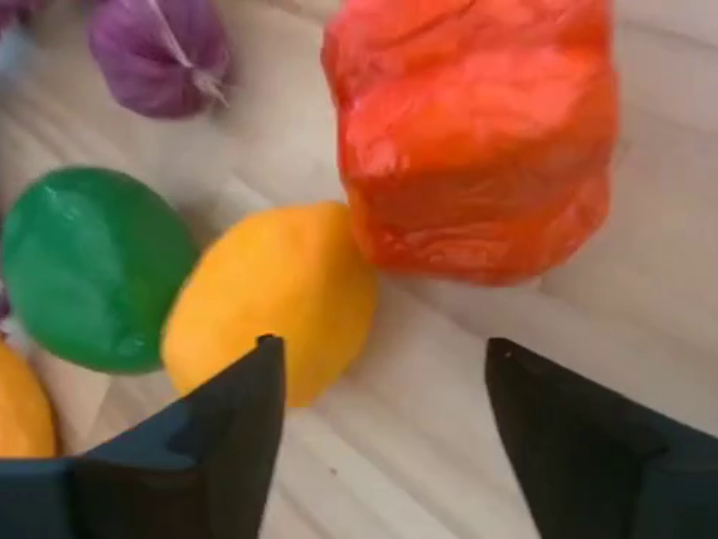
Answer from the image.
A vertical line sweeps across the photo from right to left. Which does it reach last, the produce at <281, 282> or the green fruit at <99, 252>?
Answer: the green fruit
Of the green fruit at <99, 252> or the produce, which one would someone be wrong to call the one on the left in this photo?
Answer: the produce
